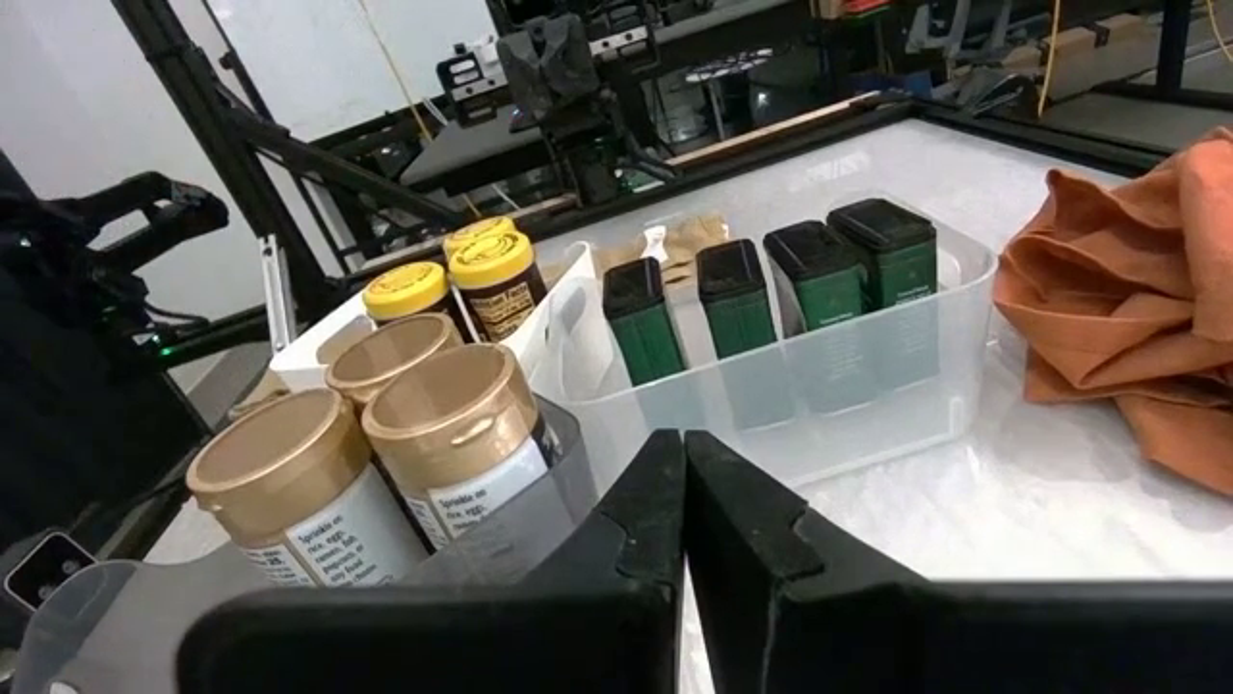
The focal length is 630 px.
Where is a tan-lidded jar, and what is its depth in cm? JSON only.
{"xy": [459, 434], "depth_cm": 20.3}
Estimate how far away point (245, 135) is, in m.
0.654
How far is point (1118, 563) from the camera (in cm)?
21.8
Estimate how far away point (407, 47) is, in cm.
307.6
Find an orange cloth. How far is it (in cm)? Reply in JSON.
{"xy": [1114, 272], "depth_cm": 29.1}
